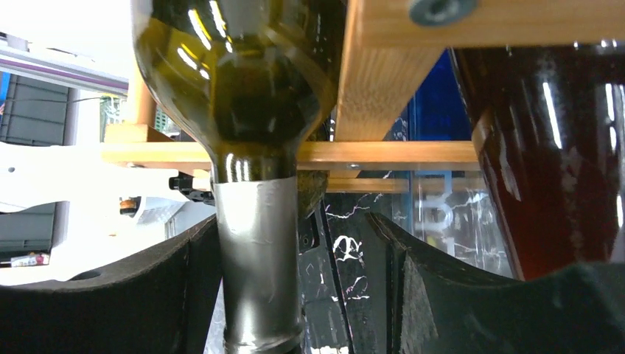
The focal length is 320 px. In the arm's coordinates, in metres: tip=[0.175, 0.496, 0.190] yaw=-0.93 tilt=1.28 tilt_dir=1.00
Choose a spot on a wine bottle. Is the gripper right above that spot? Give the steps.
Wine bottle: pixel (239, 57)
Going straight down, the gripper lands at: (425, 229)
Offset right in the image ~ 0.048 m (as if seen from straight overhead; perspective puts the point's pixel left of the landing spot)
Offset up in the image ~ 0.034 m
Image right, in the arm's axes = (cos(yaw), sin(yaw)) = (cos(-0.93), sin(-0.93)) = (0.598, -0.802)
Image up, in the arm's axes = (-sin(yaw), cos(yaw)) = (0.802, 0.598)
Move = offset right * image right + offset up * image up = 0.048 * (0.598, -0.802) + 0.034 * (0.802, 0.598) = (0.056, -0.018) m
New position = tip + move = (0.175, 0.496) + (0.056, -0.018) = (0.231, 0.478) m
Distance to move = sqrt(0.056**2 + (-0.018)**2) = 0.059 m
Lined up (within 0.02 m)? 0.059 >= 0.02, so no
